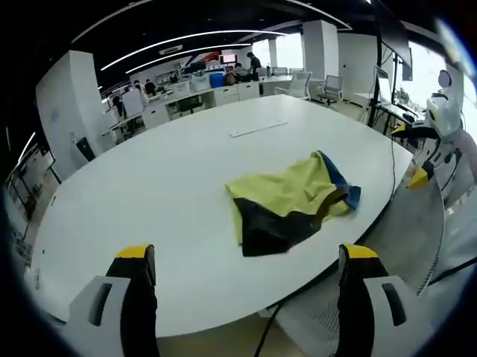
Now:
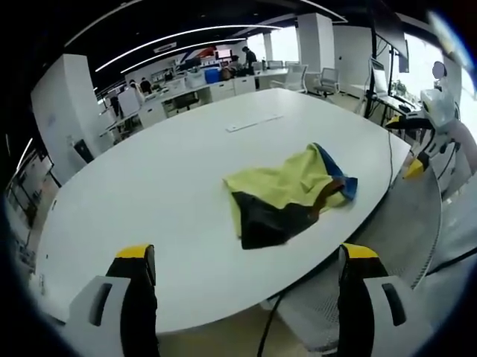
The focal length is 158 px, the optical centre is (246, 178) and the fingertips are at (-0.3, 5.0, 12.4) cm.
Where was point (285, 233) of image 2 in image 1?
[288, 242]
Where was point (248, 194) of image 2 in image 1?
[251, 201]
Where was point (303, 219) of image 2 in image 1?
[306, 228]
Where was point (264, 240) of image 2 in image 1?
[266, 248]
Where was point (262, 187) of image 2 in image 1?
[265, 194]
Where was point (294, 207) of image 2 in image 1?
[296, 215]
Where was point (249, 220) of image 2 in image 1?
[251, 227]
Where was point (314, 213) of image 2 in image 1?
[317, 222]
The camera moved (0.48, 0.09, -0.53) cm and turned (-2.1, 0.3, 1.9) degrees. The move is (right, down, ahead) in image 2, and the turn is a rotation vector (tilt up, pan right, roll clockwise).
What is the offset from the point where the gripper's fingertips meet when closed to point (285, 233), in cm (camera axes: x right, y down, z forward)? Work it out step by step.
Match in image 1: (288, 242)
Lens distortion: small
Corrected for the turn = (288, 242) rotated by (2.1, -0.3, -1.9) degrees = (289, 234)
Shift in x = 289 - 285 = 4 px, too small to triangulate
Estimated depth ≈ 28.4 cm
Right of the camera ≈ 7.5 cm
Down from the camera ≈ 10.7 cm
Offset = (right, down, depth) - fingertips = (7.5, 10.7, 28.4) - (-0.3, 5.0, 12.4) = (7.8, 5.7, 16.0) cm
Would closing now pinch that exact spot? no
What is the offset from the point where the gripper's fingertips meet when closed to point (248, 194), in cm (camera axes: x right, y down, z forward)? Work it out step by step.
Match in image 1: (251, 201)
Lens distortion: small
Corrected for the turn = (251, 201) rotated by (2.1, -0.3, -1.9) degrees = (251, 195)
Shift in x = 251 - 248 = 3 px, too small to triangulate
Estimated depth ≈ 34.4 cm
Right of the camera = (x - centre x) * depth / focal length = (248 - 246) * 34.4 / 158 = 0.4 cm
Down from the camera = (y - centre y) * depth / focal length = (194 - 178) * 34.4 / 158 = 3.5 cm
Offset = (right, down, depth) - fingertips = (0.4, 3.5, 34.4) - (-0.3, 5.0, 12.4) = (0.7, -1.5, 22.0) cm
Would closing now pinch that exact spot? no
